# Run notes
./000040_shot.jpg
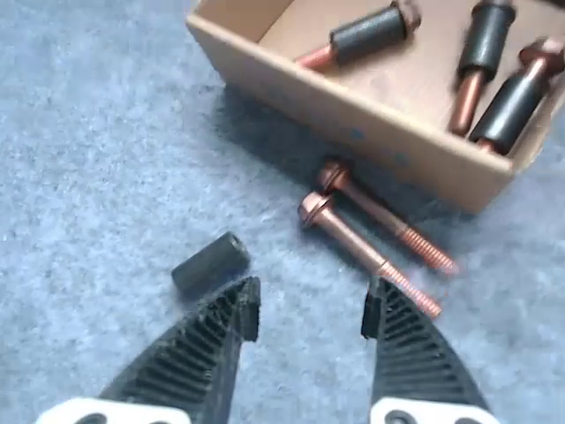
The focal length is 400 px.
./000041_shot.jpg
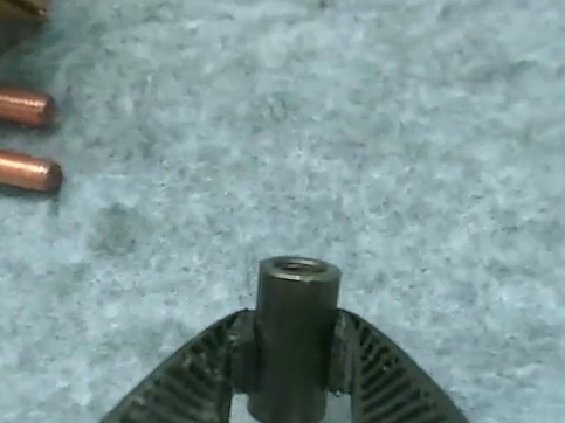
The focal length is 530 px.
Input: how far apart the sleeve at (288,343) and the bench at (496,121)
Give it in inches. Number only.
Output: 3.1
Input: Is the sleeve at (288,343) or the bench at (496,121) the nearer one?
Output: sleeve
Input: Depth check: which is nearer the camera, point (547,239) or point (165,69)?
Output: point (547,239)
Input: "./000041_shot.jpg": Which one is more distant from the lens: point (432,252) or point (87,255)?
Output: point (87,255)
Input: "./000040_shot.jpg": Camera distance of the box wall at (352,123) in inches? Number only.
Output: 6.5
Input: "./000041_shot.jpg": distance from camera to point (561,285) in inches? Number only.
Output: 5.0
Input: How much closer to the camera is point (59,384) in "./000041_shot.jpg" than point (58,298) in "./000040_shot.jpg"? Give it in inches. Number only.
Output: 1.7
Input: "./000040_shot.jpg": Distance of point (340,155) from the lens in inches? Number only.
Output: 7.8
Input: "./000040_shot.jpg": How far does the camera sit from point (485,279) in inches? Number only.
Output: 6.6
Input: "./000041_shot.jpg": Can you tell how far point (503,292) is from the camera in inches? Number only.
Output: 5.1
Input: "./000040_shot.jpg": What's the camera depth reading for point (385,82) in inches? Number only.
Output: 8.0
